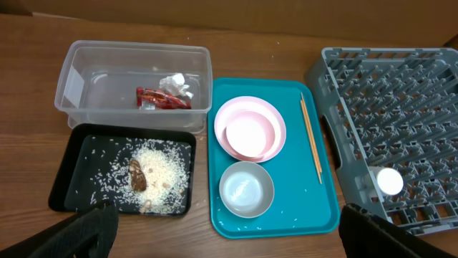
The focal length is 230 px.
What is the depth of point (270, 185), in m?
0.523
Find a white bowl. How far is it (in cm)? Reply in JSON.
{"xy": [247, 190], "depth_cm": 53.5}
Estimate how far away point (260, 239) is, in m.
0.503
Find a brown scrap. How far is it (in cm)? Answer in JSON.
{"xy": [139, 180], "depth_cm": 48.8}
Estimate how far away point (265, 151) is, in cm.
55.3
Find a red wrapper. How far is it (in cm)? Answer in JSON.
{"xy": [150, 97], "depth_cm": 56.6}
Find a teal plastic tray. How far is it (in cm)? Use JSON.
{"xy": [303, 212], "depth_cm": 54.1}
